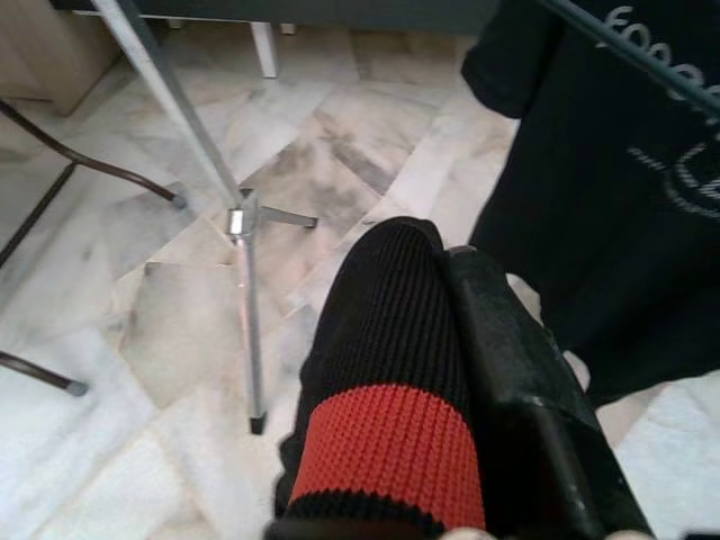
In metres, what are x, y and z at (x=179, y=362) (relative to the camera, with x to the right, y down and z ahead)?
(-0.349, 0.191, 0.881)

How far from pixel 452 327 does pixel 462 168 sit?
1093mm

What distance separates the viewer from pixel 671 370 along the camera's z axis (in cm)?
50.3

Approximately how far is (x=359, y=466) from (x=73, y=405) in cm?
97.8

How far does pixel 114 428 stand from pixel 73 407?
9.4 cm

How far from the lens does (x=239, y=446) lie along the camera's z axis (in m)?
0.797

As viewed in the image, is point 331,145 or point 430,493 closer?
point 430,493

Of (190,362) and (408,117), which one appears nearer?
(190,362)

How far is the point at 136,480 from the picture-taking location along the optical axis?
778 mm

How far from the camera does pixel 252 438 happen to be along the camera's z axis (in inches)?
31.60

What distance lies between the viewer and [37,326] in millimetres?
930

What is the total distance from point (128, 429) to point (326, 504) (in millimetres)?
904

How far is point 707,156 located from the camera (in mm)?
368

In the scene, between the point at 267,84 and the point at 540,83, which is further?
the point at 267,84

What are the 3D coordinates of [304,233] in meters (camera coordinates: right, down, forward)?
(-0.124, -0.069, 1.023)

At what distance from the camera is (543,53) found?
1.435 ft

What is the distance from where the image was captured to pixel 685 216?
0.404 metres
